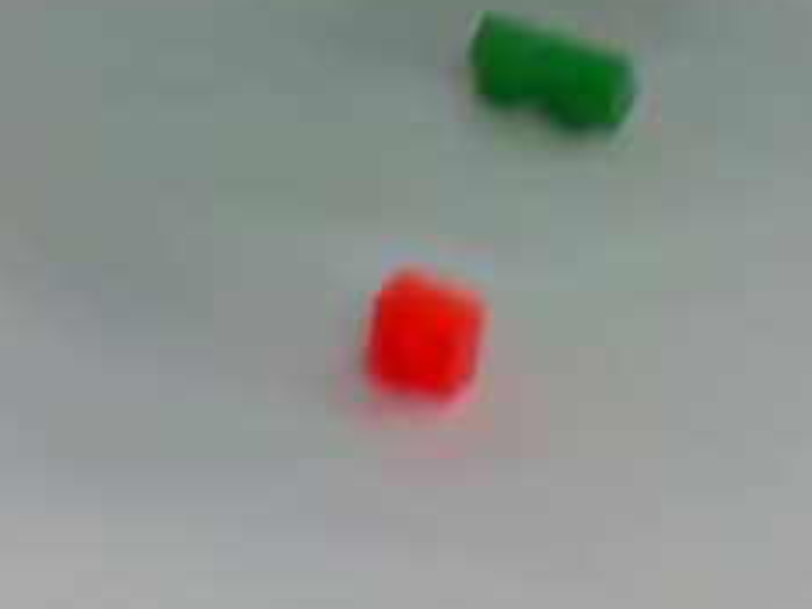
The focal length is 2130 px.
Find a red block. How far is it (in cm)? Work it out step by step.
Position in the image: (428, 327)
Endpoints: (416, 393), (435, 279)
Apparent size = √((435 − 416)² + (393 − 279)²) = 116 px
Actual size ≈ 1.9 cm
Distance from the camera = focal length × actual size / apparent size = 2130 × 1.9 / 116 = 34.9 cm
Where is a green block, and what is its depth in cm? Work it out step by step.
Position in the image: (537, 68)
Endpoints: (474, 50), (630, 102)
Apparent size = √((630 − 474)² + (102 − 50)²) = 164 px
Actual size ≈ 3.3 cm
Distance from the camera = focal length × actual size / apparent size = 2130 × 3.3 / 164 = 42.9 cm
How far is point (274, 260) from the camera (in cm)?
38.1
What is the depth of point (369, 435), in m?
0.34
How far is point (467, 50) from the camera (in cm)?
45.9
